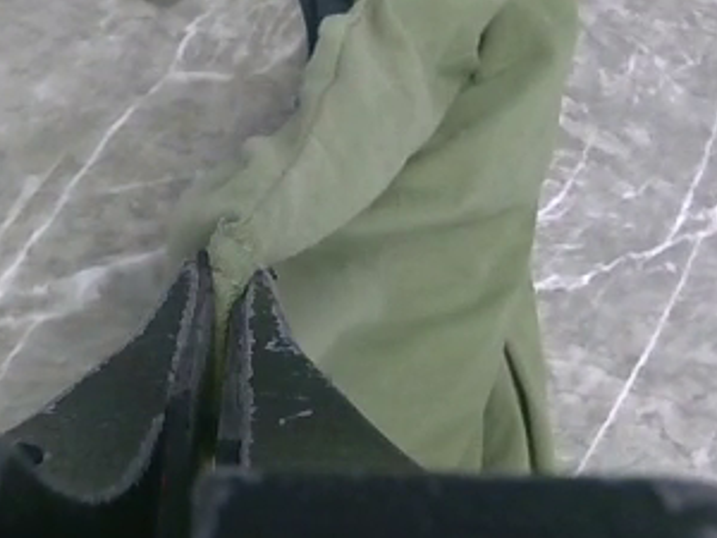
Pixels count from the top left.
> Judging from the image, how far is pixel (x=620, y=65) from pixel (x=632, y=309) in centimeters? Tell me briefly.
Approximately 13.5 centimetres.
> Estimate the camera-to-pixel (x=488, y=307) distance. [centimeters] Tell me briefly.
37.4 centimetres or so.
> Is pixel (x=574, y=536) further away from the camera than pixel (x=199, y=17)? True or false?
false
